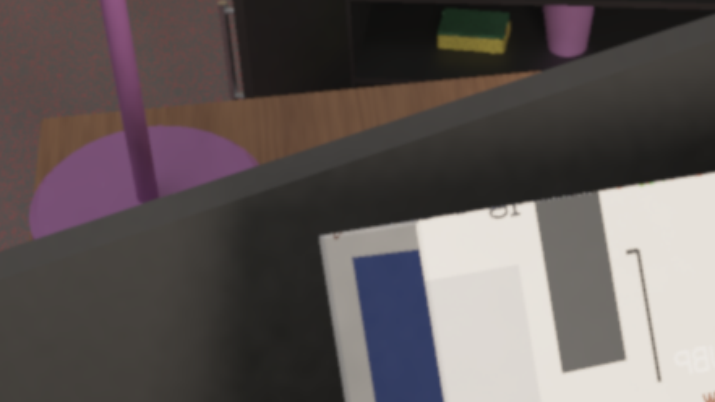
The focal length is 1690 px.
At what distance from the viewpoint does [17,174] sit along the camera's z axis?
7.881 ft

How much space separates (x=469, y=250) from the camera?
442 millimetres

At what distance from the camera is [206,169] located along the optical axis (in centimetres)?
90.8

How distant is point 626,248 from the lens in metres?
0.463

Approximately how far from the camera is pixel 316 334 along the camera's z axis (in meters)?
0.624

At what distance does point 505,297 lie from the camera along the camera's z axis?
0.445 meters

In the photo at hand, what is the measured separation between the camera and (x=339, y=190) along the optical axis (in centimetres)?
58.7

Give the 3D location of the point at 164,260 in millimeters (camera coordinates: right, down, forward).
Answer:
(-65, 20, 570)

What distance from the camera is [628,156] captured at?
0.641 m

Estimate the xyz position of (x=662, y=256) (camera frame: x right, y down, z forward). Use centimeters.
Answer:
(8.4, 1.5, 46.7)

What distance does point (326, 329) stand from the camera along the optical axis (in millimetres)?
625
